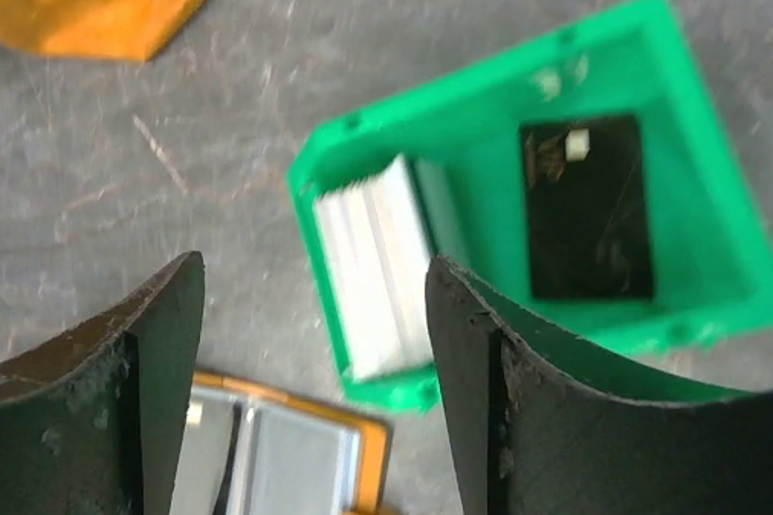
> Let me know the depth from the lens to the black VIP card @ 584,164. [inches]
I'd say 11.2 inches.
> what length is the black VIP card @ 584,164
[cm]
Approximately 8.5 centimetres.
